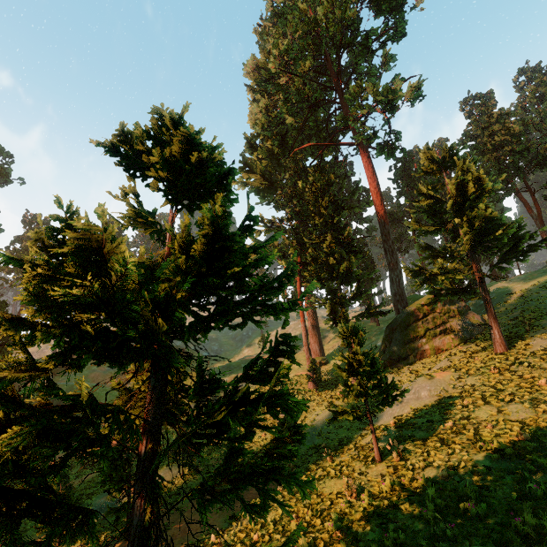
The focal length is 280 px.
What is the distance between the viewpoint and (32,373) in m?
3.30

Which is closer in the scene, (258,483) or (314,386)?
(258,483)

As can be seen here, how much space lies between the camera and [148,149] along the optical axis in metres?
5.74

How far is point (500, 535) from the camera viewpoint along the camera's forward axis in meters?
6.41

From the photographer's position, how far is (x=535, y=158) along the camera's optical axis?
36255 millimetres

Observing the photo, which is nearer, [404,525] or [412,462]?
[404,525]

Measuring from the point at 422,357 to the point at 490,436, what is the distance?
1780 cm

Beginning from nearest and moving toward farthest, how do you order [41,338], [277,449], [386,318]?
[41,338] → [277,449] → [386,318]

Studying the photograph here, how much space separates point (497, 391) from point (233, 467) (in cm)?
1480

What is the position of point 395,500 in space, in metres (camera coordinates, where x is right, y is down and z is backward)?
(3.91, 7.28, -9.12)

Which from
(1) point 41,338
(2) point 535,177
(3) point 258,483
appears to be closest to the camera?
(1) point 41,338

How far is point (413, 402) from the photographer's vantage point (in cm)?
1767

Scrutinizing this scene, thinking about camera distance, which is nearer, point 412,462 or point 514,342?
point 412,462

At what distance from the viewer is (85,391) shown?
3.05 m

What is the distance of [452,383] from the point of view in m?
17.3

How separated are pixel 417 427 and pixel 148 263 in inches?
578

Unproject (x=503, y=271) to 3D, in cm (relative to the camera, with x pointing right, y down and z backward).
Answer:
(1605, -14, -1993)

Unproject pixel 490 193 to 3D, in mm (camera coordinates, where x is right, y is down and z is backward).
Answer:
(14521, -5386, -19056)

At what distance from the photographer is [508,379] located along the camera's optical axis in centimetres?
1539

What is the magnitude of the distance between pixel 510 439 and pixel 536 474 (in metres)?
1.76

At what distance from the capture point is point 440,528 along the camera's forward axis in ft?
23.0

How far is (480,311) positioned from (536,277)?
7307 mm

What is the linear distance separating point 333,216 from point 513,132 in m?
30.7
